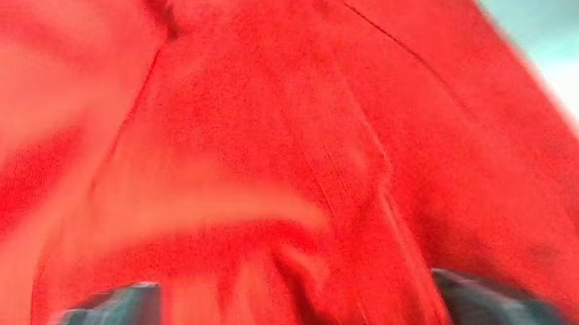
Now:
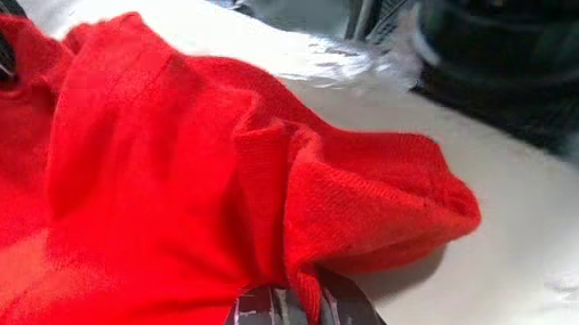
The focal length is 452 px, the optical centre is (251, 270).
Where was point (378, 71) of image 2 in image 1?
out of view
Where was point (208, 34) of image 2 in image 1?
out of view
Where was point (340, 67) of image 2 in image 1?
out of view
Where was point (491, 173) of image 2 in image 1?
out of view
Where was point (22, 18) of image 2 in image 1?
out of view
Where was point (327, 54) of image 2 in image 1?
out of view
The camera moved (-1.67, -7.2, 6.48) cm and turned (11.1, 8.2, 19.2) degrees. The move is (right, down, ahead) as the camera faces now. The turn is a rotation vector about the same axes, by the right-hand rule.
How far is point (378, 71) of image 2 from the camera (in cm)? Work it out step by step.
Same point in image 1: out of view, so can't triangulate
Depth by eye ≈ 14.3 cm
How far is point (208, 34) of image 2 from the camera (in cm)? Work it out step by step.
Same point in image 1: out of view, so can't triangulate
Depth by eye ≈ 17.1 cm
